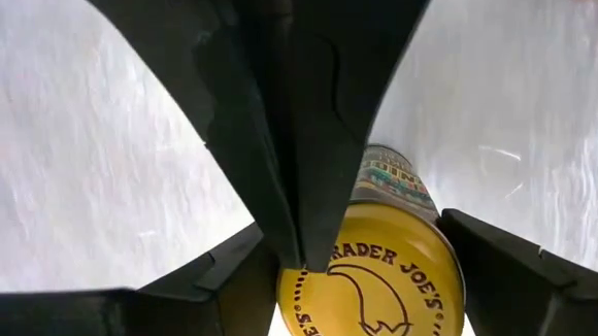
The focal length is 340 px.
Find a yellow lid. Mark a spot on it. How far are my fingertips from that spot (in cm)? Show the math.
Where the fingertips would meet: pixel (369, 222), depth ≈ 10.9 cm
Yellow lid: pixel (381, 304), depth ≈ 8.5 cm
Forward = object depth − fingertip depth = 8.5 − 10.9 = -2.4 cm
Right of the fingertips ≈ 0.1 cm
Down from the fingertips ≈ 1.7 cm
Distance = √(forward² + right² + down²) = √((-2.4)² + 0.1² + 1.7²) = 2.9 cm
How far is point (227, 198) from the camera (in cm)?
20.6
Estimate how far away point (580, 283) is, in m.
0.060
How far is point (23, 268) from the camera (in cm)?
23.6
